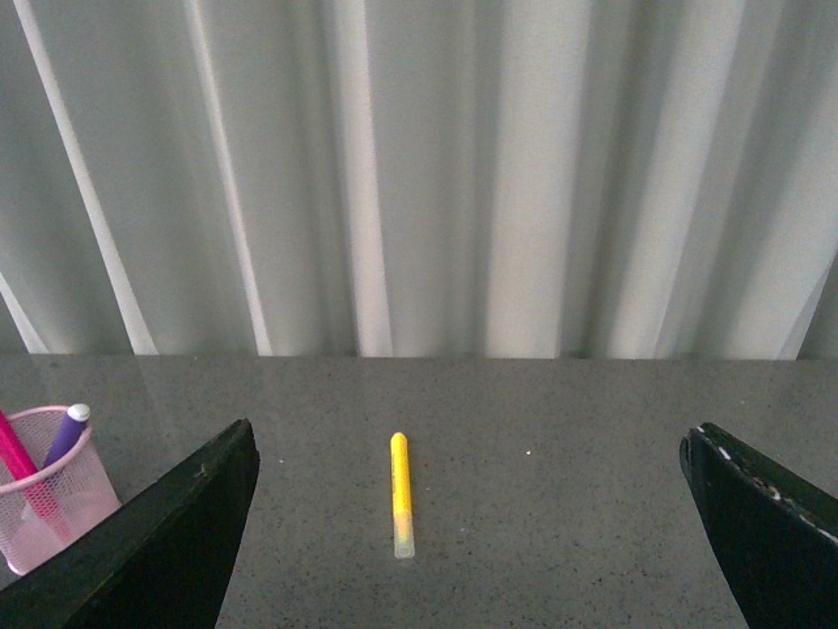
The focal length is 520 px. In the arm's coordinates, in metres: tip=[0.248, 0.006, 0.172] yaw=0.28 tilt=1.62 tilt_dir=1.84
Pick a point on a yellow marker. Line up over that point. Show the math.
Yellow marker: pixel (400, 510)
Spot straight below the gripper: below the picture
Gap right in the picture ≈ -0.031 m
Gap up in the picture ≈ 0.235 m
Picture right, in the arm's axes = (cos(yaw), sin(yaw)) = (cos(0.28), sin(0.28)) = (0.961, 0.276)
Picture up, in the arm's axes = (-sin(yaw), cos(yaw)) = (-0.276, 0.961)
Move = gap right * picture right + gap up * picture up = -0.031 * (0.961, 0.276) + 0.235 * (-0.276, 0.961) = (-0.095, 0.217) m
Goal = tip + move = (0.248, 0.006) + (-0.095, 0.217) = (0.153, 0.223) m
Distance to move = sqrt((-0.095)^2 + 0.217^2) = 0.237 m
Already lined up (within 0.02 m)? 0.237 >= 0.02, so no
